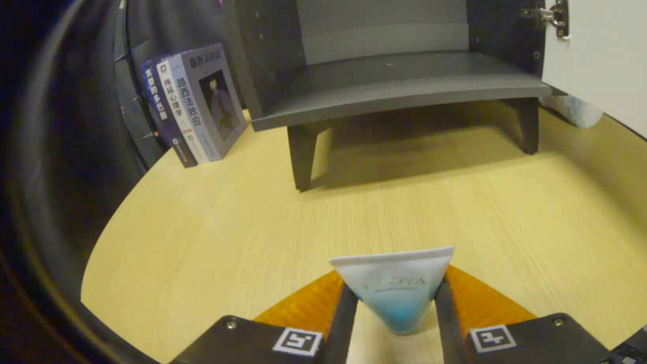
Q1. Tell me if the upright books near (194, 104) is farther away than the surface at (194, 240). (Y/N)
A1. Y

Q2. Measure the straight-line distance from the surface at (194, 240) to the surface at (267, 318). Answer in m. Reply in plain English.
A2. Best guess: 0.299 m.

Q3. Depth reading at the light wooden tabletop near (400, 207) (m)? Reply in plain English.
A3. The light wooden tabletop near (400, 207) sits about 0.284 m away.

